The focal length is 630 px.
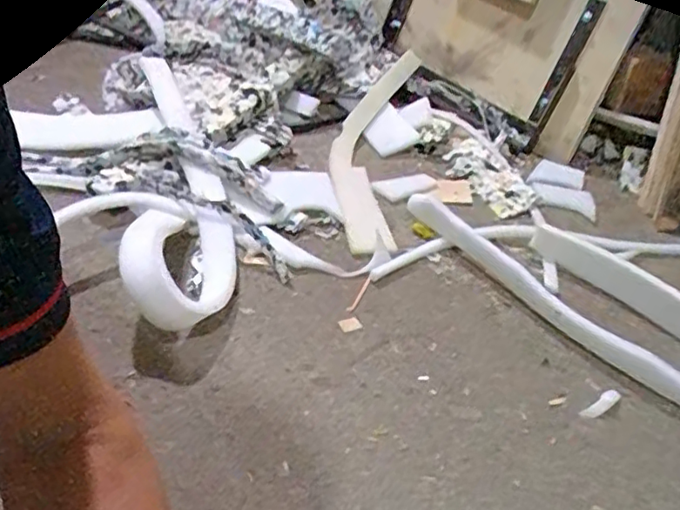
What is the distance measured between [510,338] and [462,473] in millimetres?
191

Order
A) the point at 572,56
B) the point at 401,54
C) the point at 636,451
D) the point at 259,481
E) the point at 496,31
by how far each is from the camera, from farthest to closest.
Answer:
the point at 401,54 > the point at 496,31 > the point at 572,56 > the point at 636,451 > the point at 259,481

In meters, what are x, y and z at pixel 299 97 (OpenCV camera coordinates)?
(-0.067, -0.262, 1.051)

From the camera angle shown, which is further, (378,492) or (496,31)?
(496,31)

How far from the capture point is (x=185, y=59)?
1060 millimetres

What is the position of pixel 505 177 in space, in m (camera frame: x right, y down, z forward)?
(0.237, -0.110, 0.900)

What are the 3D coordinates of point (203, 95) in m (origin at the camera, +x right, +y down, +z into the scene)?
(-0.216, -0.252, 0.995)

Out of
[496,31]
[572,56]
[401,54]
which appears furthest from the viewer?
[401,54]

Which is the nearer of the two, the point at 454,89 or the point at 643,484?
the point at 643,484

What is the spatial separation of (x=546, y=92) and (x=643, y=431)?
543 millimetres

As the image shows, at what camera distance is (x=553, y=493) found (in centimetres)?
50.4

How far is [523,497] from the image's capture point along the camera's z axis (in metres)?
0.497

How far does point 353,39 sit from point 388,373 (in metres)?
0.702

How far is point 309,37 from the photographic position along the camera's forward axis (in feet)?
3.290

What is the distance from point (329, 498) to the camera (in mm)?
480

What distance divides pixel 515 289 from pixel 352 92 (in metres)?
0.506

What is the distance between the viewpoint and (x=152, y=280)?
55.4cm

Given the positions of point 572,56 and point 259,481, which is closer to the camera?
point 259,481

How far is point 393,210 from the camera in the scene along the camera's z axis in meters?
0.842

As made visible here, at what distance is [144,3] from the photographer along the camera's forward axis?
4.228ft

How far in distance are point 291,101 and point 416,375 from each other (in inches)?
23.62

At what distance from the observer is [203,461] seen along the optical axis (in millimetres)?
500

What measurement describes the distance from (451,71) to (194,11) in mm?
509
